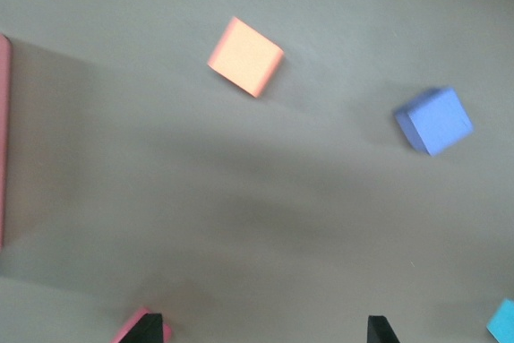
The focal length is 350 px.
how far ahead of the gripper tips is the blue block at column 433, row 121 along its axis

251 mm

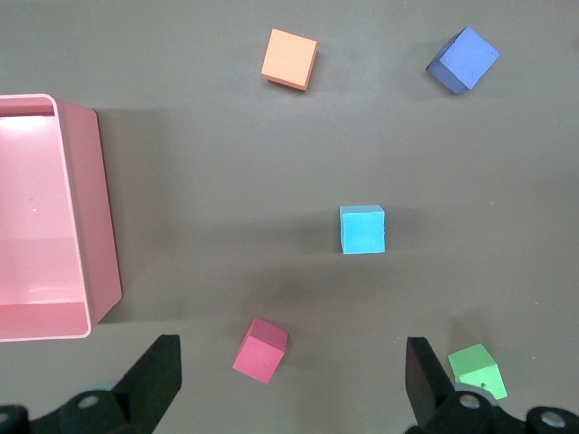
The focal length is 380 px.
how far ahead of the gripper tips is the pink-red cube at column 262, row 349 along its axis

384 mm

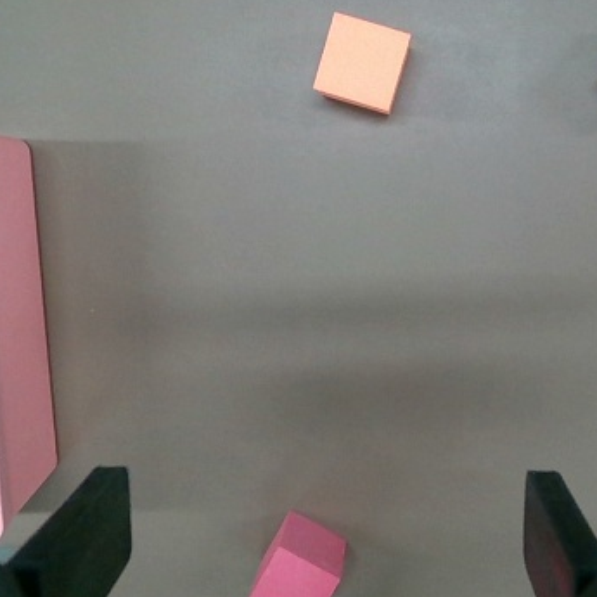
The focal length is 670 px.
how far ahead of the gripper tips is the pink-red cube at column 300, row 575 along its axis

364 mm

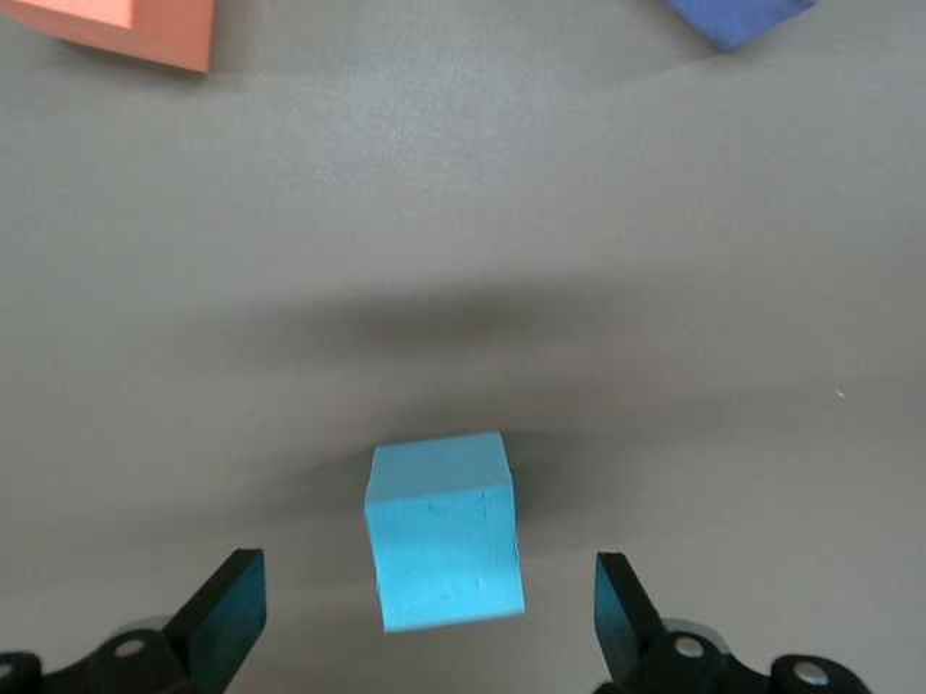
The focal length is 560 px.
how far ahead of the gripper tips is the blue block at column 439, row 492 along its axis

59 mm

